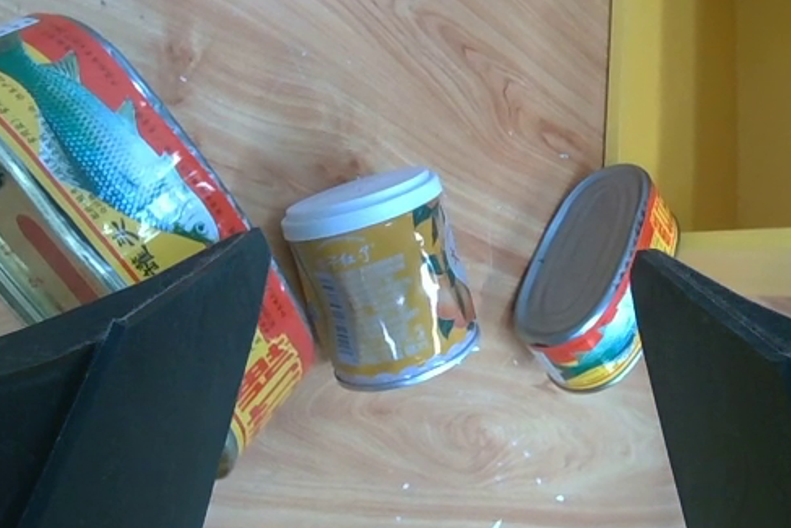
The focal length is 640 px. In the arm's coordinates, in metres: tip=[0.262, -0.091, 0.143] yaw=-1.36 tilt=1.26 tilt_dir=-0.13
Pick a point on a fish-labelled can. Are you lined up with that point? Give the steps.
Fish-labelled can: pixel (575, 306)
Where the gripper would land if lowered straight down: (192, 278)
Offset right in the picture ~ 0.194 m
Offset up in the picture ~ -0.001 m
Picture right, in the arm's axes = (cos(yaw), sin(yaw)) = (cos(-1.36), sin(-1.36)) = (0.209, -0.978)
Picture up, in the arm's axes = (-sin(yaw), cos(yaw)) = (0.978, 0.209)
Move = offset right * picture right + offset up * picture up = 0.194 * (0.209, -0.978) + (-0.001) * (0.978, 0.209) = (0.040, -0.190) m
Target = tip + move = (0.262, -0.091) + (0.040, -0.190) = (0.302, -0.281) m
Length of the move = sqrt(0.040**2 + (-0.190)**2) = 0.194 m
Lined up (within 0.02 m)? 0.194 >= 0.02, so no
